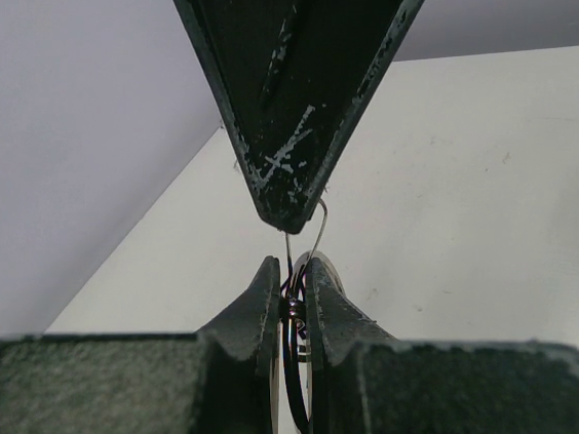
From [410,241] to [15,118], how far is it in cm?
56.4

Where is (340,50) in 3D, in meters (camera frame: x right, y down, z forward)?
(0.012, -0.039, 0.094)

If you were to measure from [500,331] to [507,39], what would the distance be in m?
0.472

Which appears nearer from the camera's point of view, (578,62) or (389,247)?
(389,247)

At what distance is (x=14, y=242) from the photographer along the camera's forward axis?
598 millimetres

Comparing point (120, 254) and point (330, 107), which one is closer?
point (330, 107)

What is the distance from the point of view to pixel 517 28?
56.9 cm

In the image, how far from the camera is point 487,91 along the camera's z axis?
1.681ft

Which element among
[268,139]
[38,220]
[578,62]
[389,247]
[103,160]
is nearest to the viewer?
[268,139]

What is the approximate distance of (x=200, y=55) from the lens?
0.099 m

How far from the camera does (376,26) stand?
0.295 feet

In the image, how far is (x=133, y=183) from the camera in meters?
0.718

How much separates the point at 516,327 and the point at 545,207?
127mm

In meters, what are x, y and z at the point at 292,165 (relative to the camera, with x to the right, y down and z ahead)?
(0.001, -0.014, 0.108)

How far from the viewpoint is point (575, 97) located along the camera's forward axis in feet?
1.448

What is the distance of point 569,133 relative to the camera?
1.361 feet

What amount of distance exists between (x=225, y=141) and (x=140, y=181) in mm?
169

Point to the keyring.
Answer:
(296,346)
